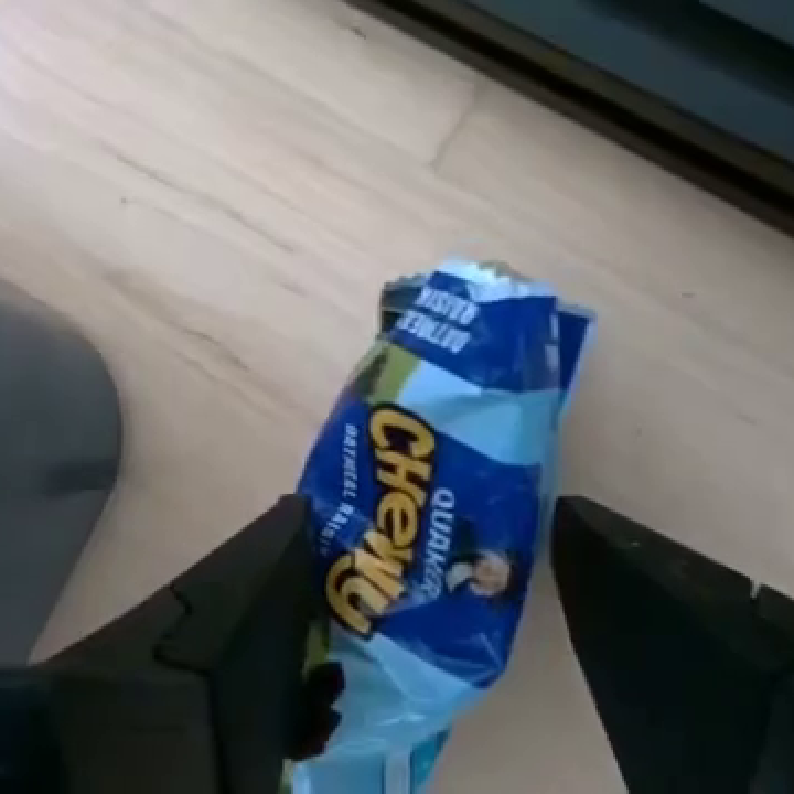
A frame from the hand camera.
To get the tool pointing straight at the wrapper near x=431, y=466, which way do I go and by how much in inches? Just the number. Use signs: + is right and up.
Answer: [-0.1, +0.6]
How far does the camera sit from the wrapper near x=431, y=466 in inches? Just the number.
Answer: 3.5
